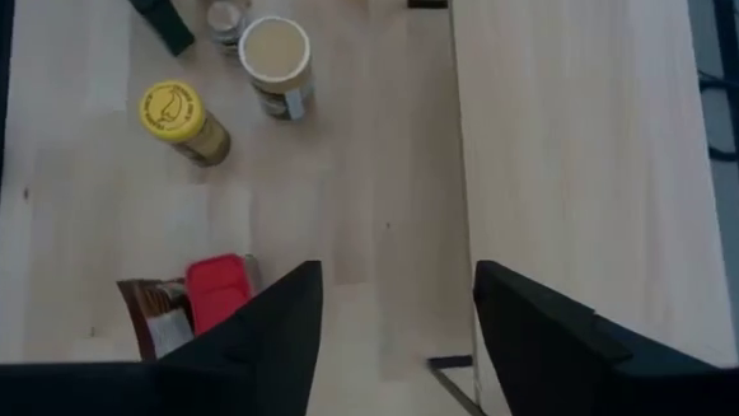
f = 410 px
farthest of the surface at (x=249, y=303) and the surface at (x=392, y=127):
surface at (x=392, y=127)
distant one of the surface at (x=140, y=369), the surface at (x=210, y=84):
surface at (x=210, y=84)
camera-to-surface at (x=124, y=50) distance (inches):
17.0
the surface at (x=88, y=227) z-depth (inches):
16.1
camera-to-surface at (x=257, y=211) distance (inches):
16.8
